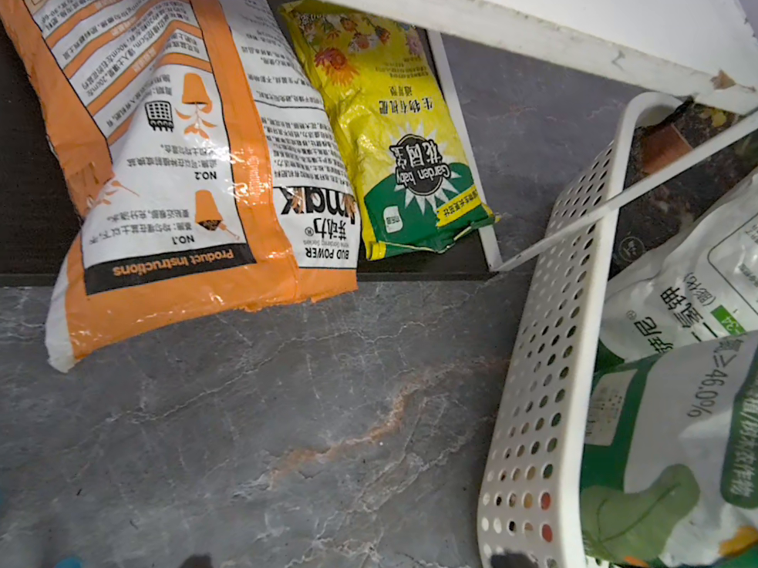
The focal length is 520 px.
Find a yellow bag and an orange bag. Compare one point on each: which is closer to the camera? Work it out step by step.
Yellow bag: pixel (360, 54), depth: about 28.5 cm
Orange bag: pixel (185, 118), depth: about 19.0 cm
Comparison: 19.0 < 28.5
Closer: orange bag
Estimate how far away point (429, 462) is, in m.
0.278
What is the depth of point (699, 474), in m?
0.182
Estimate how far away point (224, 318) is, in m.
0.254
